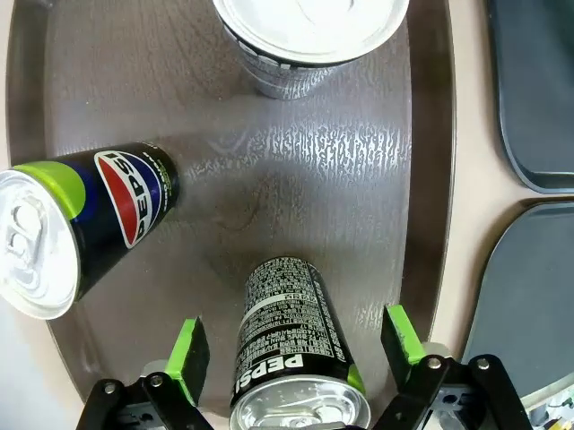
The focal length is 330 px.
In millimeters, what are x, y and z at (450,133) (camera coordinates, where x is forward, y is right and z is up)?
(171, 96, 50)

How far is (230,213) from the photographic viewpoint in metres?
0.20

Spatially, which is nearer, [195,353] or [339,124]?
[195,353]

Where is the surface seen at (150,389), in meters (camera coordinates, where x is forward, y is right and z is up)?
(0.084, -0.042, -0.052)

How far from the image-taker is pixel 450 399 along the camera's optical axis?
0.08m

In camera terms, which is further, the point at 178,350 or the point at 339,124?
the point at 339,124

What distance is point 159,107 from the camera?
180 millimetres

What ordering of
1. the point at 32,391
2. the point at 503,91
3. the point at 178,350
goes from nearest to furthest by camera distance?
the point at 178,350 → the point at 503,91 → the point at 32,391

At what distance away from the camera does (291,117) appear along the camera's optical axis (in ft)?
0.61

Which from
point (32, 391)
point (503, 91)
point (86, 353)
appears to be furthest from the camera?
point (32, 391)

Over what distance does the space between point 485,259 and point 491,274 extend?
0.02m

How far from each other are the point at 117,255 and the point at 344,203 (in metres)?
0.14

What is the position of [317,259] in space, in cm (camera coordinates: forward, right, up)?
(21.1, 2.0, -2.6)

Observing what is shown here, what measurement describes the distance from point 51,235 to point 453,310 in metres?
0.27

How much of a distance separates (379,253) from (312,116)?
10.0 centimetres

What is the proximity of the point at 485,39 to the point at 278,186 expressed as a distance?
0.18 meters

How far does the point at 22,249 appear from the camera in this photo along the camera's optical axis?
7.8 centimetres

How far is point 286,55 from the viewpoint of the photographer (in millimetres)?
69

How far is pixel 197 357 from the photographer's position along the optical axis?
11.6 cm

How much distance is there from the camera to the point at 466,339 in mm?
242

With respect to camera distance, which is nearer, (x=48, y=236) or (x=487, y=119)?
(x=48, y=236)

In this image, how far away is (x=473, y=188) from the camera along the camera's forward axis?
205 millimetres

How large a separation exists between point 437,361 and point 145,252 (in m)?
0.19
